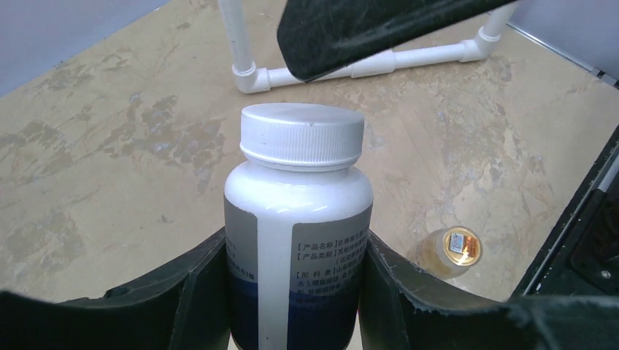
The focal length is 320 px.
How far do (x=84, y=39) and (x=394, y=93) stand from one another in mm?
519

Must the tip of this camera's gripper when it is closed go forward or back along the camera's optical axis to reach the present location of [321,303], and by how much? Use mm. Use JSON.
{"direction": "back", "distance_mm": 50}

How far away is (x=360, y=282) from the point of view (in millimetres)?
117

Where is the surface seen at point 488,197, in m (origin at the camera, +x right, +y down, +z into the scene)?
(0.235, 0.029, 0.420)

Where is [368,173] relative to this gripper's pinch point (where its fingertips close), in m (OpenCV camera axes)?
(0.083, -0.028, 0.283)

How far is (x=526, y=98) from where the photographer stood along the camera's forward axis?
492 mm

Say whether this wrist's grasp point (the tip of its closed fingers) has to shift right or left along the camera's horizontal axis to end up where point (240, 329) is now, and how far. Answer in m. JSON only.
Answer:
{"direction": "left", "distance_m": 0.018}

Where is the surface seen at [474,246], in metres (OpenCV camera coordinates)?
(0.152, 0.067, 0.296)

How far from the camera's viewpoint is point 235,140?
44.7 cm

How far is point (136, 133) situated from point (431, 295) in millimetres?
478

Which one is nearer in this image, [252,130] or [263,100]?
[252,130]

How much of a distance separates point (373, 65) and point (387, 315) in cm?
45.0

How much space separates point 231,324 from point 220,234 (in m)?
0.033

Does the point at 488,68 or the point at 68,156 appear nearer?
the point at 68,156

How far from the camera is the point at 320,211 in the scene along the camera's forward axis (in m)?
0.090

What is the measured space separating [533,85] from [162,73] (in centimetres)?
59.4

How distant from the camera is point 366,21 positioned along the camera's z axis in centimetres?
6.8

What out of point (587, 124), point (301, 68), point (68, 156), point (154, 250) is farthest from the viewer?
point (587, 124)

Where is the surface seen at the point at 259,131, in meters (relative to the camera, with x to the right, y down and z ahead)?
(-0.015, -0.013, 0.090)

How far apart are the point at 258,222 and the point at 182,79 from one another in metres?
0.472

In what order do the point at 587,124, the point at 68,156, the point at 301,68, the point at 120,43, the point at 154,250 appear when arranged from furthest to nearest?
1. the point at 120,43
2. the point at 587,124
3. the point at 68,156
4. the point at 154,250
5. the point at 301,68

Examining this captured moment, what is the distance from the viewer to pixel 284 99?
0.479 m

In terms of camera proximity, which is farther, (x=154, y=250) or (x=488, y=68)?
(x=488, y=68)

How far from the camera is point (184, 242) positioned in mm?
386

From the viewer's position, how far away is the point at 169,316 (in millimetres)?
69

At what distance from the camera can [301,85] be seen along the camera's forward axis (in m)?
0.490

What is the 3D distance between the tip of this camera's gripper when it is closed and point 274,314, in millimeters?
54
